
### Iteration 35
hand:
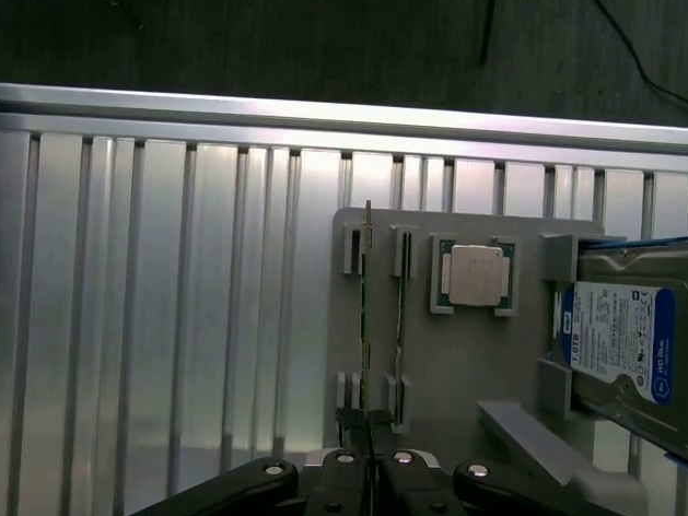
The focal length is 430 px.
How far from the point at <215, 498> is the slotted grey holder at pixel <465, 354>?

26.5 centimeters


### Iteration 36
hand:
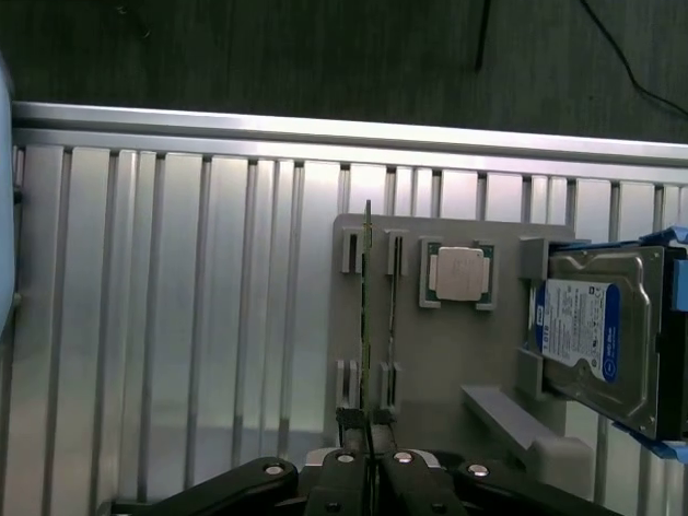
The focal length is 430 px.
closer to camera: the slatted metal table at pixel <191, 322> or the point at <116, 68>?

The slatted metal table at pixel <191, 322>

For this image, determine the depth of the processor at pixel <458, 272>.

35.2 centimeters

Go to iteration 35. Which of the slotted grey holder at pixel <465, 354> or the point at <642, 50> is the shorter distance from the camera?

The slotted grey holder at pixel <465, 354>

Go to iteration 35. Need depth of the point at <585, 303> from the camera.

28.0 centimeters

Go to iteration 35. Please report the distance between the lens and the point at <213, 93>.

116.3 centimeters

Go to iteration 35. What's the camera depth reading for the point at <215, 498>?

8.7 centimeters

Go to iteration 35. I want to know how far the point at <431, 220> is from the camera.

32.6 centimeters

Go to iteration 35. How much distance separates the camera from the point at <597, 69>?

121.5 centimeters

